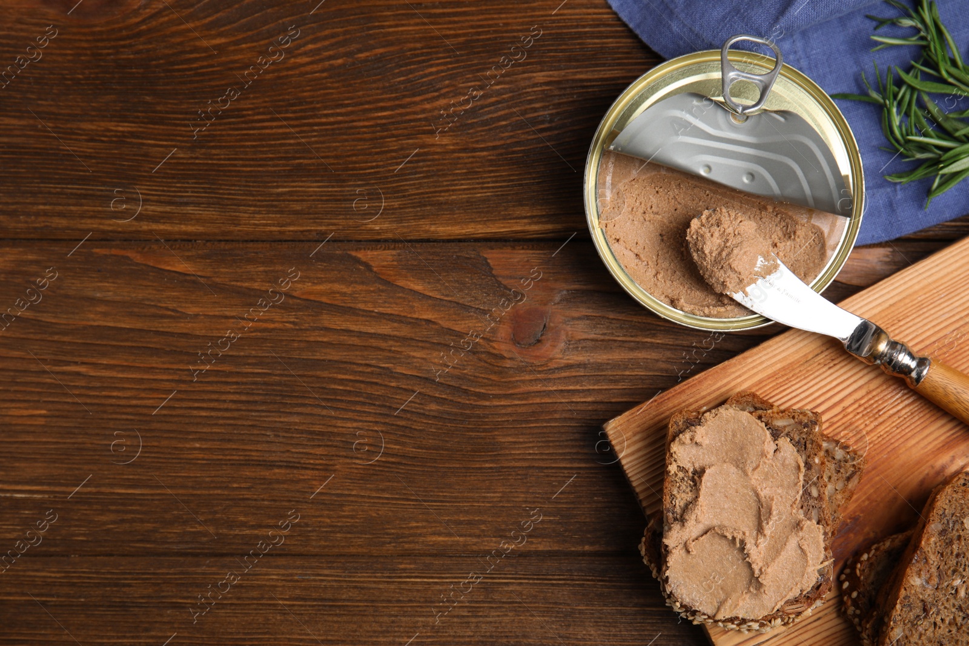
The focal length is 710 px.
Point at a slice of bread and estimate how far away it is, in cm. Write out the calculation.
Location: (808, 500)
Opposite edges: (673, 607), (822, 435)
Size in pixels = sqrt((822 - 673)^2 + (607 - 435)^2) = 228 px
Physical size ≈ 8.6 cm
Depth = focal length * physical size / size in pixels = 710 * 8.6 / 228 = 26.8 cm
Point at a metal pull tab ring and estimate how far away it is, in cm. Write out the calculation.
Location: (747, 75)
Opposite edges: (745, 114), (749, 36)
Size in pixels = sqrt((749 - 745)^2 + (114 - 36)^2) = 78 px
Physical size ≈ 2.8 cm
Depth = focal length * physical size / size in pixels = 710 * 2.8 / 78 = 25.5 cm
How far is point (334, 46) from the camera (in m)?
0.290
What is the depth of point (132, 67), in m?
0.294
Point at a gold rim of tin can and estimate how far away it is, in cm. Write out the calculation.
Location: (710, 86)
Opposite edges: (586, 208), (842, 115)
Size in pixels = sqrt((842 - 586)^2 + (208 - 115)^2) = 272 px
Physical size ≈ 10.1 cm
Depth = focal length * physical size / size in pixels = 710 * 10.1 / 272 = 26.4 cm
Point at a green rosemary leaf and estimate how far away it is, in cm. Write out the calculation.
Location: (925, 83)
Opposite edges: (896, 69), (952, 92)
Size in pixels = sqrt((952 - 896)^2 + (92 - 69)^2) = 61 px
Physical size ≈ 2.2 cm
Depth = focal length * physical size / size in pixels = 710 * 2.2 / 61 = 25.6 cm
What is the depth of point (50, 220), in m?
0.300
